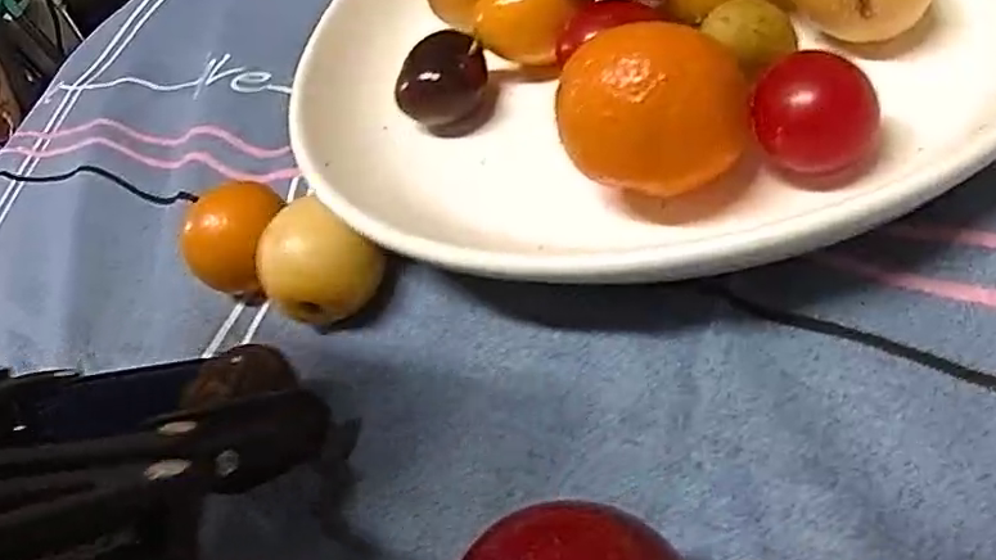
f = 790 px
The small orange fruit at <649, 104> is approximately 43 mm in width.
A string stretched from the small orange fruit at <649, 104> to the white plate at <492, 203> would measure 66 mm.
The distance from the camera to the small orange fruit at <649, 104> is 162 mm.
